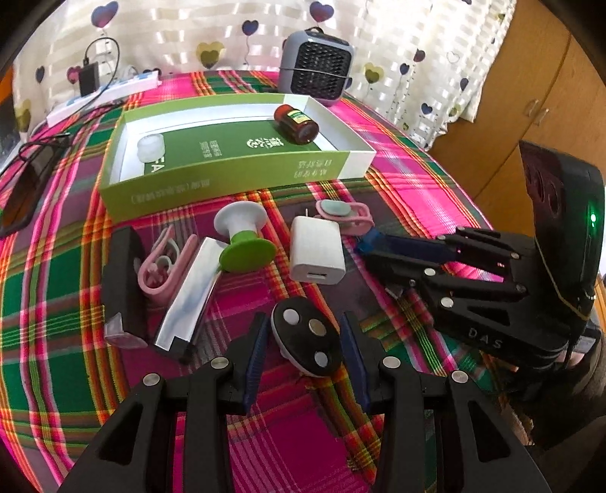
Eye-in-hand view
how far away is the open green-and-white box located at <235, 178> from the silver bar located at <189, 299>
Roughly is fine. About 94mm apart.
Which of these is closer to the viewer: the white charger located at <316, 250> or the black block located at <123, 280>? The closer one is the black block.
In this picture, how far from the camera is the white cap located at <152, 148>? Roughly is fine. It's about 161mm away.
